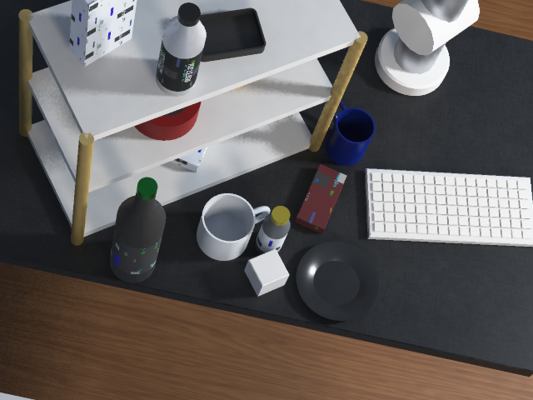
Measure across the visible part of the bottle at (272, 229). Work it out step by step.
Real span ≈ 4.4 cm
Endpoints: (261, 225), (286, 235)
Span in pixels = sqrt((286 - 261)^2 + (235 - 225)^2) = 27 px
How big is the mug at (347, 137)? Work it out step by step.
Real span ≈ 10.6 cm
Endpoints: (337, 163), (360, 109)
Span in pixels = sqrt((360 - 337)^2 + (163 - 109)^2) = 59 px
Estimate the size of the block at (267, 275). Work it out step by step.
Real span ≈ 6.2 cm
Endpoints: (258, 255), (274, 288)
Span in pixels = sqrt((274 - 258)^2 + (288 - 255)^2) = 37 px
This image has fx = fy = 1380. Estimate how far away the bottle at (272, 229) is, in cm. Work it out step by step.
Distance from the camera = focal length * real span / span in pixels = 1380 * 4.4 / 27 = 224.9 cm
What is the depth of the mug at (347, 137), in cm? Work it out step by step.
Distance from the camera = focal length * real span / span in pixels = 1380 * 10.6 / 59 = 247.9 cm
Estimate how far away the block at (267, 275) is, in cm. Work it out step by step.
Distance from the camera = focal length * real span / span in pixels = 1380 * 6.2 / 37 = 231.2 cm
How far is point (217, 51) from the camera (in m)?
2.045
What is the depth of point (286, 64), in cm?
205.8
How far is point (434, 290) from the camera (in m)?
2.361
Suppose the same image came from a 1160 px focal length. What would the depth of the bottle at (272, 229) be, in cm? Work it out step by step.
Distance from the camera = focal length * real span / span in pixels = 1160 * 4.4 / 27 = 189.0 cm
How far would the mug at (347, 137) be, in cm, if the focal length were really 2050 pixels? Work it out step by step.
Distance from the camera = focal length * real span / span in pixels = 2050 * 10.6 / 59 = 368.3 cm
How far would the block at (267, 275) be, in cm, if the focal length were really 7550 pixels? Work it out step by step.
Distance from the camera = focal length * real span / span in pixels = 7550 * 6.2 / 37 = 1265.1 cm
